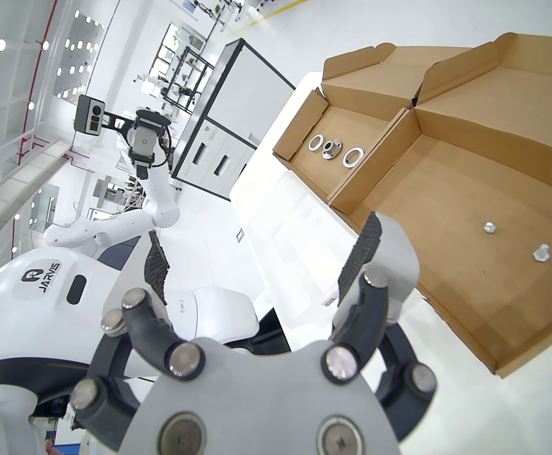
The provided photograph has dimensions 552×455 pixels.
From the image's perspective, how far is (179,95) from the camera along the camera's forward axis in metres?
3.281

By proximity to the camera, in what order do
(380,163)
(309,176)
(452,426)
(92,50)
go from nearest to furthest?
(452,426), (380,163), (309,176), (92,50)

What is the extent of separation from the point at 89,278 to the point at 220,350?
517 millimetres

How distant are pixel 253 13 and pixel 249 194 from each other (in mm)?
5260

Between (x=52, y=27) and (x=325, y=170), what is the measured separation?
6.549 metres

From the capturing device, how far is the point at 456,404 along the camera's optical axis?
0.223 m

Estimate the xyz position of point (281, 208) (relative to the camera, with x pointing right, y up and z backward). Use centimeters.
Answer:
(5.0, 3.9, -63.0)

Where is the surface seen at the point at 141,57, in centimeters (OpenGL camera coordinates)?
(-283.0, 383.4, -459.4)

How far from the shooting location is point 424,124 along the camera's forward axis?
0.335 m

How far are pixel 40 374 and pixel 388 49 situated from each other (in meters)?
1.109

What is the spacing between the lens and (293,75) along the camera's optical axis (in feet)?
7.550

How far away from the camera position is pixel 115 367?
67 millimetres

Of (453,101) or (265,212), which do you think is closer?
(453,101)

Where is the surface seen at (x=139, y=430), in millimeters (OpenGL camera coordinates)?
(-29, -48, -45)

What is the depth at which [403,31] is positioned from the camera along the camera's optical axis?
1.297 m

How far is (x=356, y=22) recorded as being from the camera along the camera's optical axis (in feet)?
5.582

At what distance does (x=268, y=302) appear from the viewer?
1.017m

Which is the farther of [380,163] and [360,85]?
[360,85]

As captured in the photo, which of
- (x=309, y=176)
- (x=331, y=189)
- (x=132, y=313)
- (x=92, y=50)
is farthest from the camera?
(x=92, y=50)

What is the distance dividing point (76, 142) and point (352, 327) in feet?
23.058

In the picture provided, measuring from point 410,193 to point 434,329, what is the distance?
0.713 feet

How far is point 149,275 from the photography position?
0.089 meters

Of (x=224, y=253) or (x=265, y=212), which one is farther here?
(x=224, y=253)
